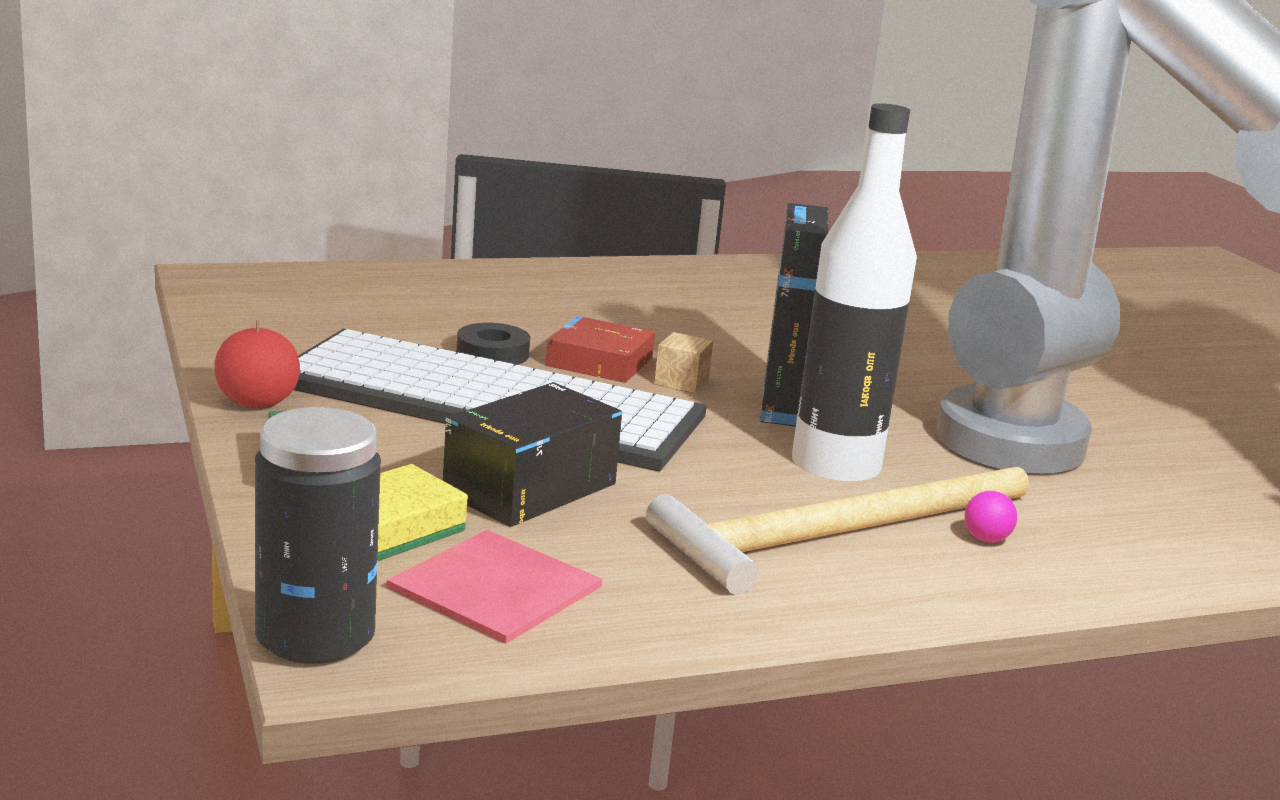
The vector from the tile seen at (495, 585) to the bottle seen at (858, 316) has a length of 0.4 m.
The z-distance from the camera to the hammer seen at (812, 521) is 1.2 m.
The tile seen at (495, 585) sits 1.1 m from the camera.
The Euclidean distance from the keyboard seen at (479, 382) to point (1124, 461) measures 0.6 m.
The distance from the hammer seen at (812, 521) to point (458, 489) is 0.3 m.
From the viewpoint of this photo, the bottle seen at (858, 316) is 1.2 m away.
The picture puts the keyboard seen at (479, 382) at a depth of 1.4 m.
